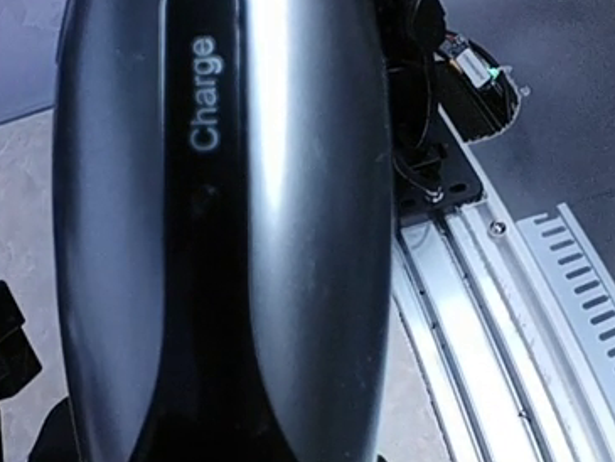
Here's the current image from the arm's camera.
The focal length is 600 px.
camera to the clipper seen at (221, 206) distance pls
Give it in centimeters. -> Around 5.5 centimeters.
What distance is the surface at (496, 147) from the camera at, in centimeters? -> Estimated at 40.1 centimeters.
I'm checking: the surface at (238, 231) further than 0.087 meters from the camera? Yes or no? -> No.
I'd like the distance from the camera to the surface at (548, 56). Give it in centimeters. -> It's 45.3 centimeters away.
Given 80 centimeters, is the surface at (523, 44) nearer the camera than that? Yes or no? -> Yes.
